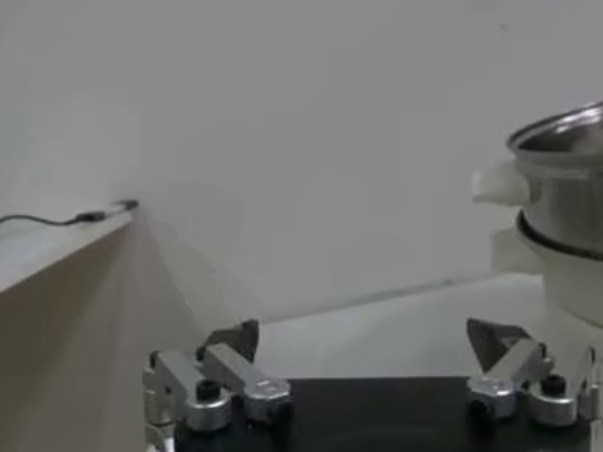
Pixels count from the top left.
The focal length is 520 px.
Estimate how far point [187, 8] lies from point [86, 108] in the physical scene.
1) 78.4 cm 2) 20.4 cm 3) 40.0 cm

2) 20.4 cm

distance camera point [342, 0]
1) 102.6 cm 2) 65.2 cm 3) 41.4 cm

2) 65.2 cm

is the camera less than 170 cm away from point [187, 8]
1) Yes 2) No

1) Yes

